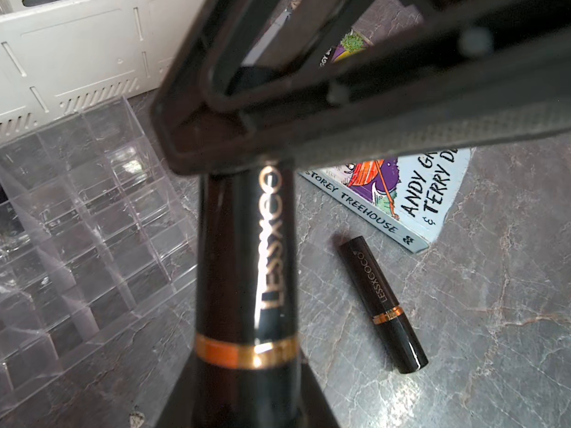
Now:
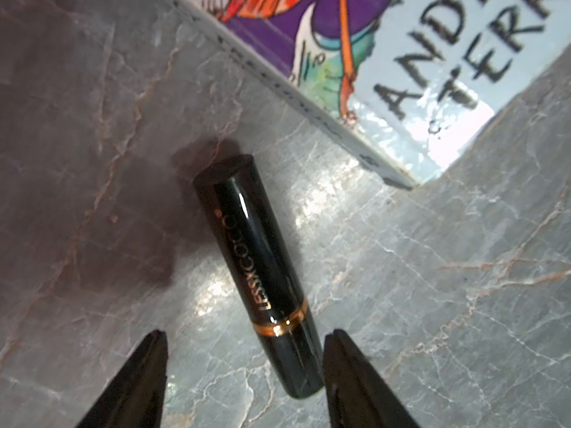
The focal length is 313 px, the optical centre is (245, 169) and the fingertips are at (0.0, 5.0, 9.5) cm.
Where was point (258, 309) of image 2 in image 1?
[379, 303]
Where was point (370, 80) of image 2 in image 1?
[399, 203]
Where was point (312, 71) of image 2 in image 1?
[379, 201]
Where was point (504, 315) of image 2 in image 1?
[518, 347]
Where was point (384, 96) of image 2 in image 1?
[405, 209]
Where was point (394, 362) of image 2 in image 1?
[468, 383]
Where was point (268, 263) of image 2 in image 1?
[380, 280]
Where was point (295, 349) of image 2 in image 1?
[406, 330]
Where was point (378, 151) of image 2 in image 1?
[411, 230]
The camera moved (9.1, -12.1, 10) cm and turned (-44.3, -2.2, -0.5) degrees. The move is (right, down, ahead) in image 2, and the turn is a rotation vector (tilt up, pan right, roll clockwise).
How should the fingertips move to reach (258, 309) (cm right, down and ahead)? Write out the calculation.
Match in image 1: (379, 303)
Lens distortion: small
Without the rotation = (379, 303) rotated by (44.3, 2.2, 0.5) degrees = (392, 49)
Disparity in y = 49 − 309 = -260 px
Pixels from centre = 49 − 169 = -120 px
Depth = (focal length × move down − pixels from centre × move ahead) / disparity = (313 × (-12.1) − (-120) × 10) / (-260) = (-3787.3 − (-1200)) / (-260) = -2587.3 / (-260) = 10.0 cm
Right of the camera ≈ 0.4 cm
Down from the camera ≈ 4.2 cm
From the fingertips = (right, down, depth) − fingertips = (0.4, 4.2, 10.0) − (0.0, 5.0, 9.5) = (0.4, -0.8, 0.5) cm
Between the fingers? maybe
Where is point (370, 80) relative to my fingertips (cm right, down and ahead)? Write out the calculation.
Match in image 1: (399, 203)
Lens distortion: small, but non-square pixels can throw off triangulation
Depth by eye ≈ 7.8 cm
Right of the camera = (x − centre x) × depth / focal length = (370 − 245) × 7.8 / 313 = 3.1 cm
Down from the camera = (y − centre y) × depth / focal length = (80 − 169) × 7.8 / 313 = -2.2 cm
From the fingertips = (right, down, depth) − fingertips = (3.1, -2.2, 7.8) − (0.0, 5.0, 9.5) = (3.1, -7.2, -1.7) cm
Between the fingers? no
